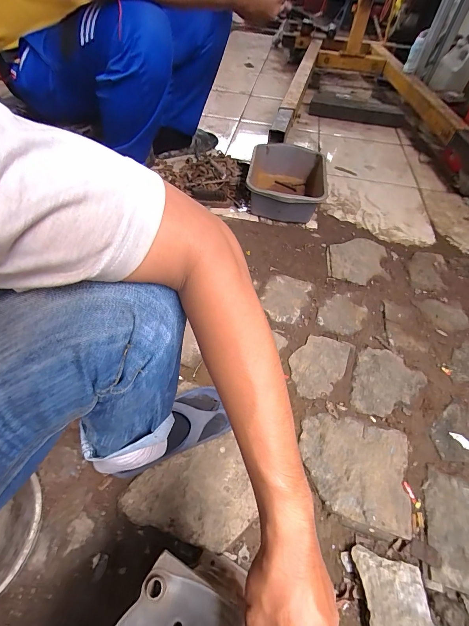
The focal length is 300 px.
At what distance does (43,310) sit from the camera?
18.4 centimetres

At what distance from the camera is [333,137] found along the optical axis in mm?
1465

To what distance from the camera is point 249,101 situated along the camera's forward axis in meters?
1.693

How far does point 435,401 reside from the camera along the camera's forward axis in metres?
0.653

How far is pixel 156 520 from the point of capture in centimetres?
49.7

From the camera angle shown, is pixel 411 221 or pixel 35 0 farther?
pixel 411 221

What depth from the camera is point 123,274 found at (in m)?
0.175

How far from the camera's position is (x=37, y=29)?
62.4cm

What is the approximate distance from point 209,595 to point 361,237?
993mm

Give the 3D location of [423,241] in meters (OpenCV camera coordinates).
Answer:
(0.626, -0.239, 0.991)

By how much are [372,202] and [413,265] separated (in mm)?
369

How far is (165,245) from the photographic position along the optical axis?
17.9 cm

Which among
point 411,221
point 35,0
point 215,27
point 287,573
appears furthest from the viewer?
point 411,221

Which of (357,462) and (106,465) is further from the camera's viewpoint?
(357,462)

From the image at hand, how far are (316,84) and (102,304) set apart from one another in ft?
7.849

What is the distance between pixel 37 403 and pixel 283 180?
3.792ft

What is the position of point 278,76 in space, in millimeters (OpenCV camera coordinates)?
(286, -1547, 1912)

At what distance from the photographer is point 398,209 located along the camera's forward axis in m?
1.096

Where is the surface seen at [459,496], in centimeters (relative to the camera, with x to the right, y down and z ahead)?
(39.9, 32.3, 54.4)

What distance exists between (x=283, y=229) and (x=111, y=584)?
0.954 meters

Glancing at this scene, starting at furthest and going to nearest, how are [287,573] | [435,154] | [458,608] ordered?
[435,154], [458,608], [287,573]

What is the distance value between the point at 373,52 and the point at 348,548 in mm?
2331

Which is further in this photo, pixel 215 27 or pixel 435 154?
pixel 435 154
